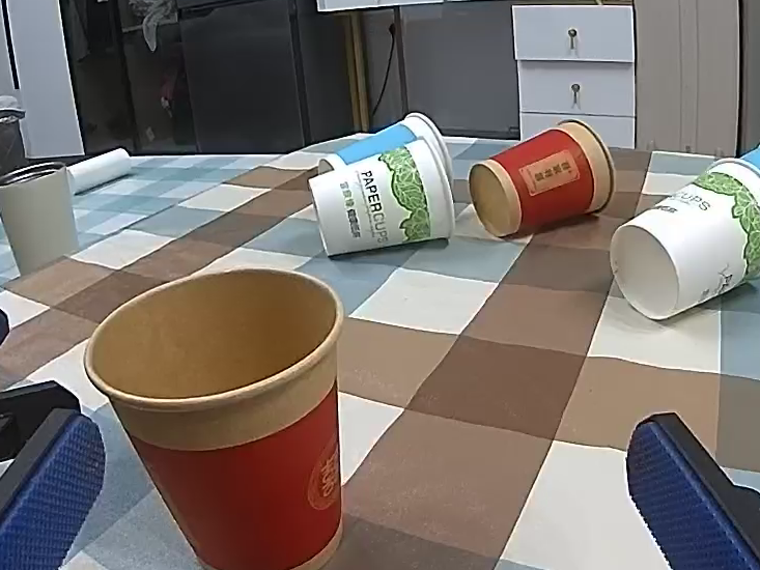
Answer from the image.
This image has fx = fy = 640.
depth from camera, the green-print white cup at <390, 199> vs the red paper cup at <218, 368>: farther
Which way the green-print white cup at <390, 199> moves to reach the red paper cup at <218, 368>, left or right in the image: left.
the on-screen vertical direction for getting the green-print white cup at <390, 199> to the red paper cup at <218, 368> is down
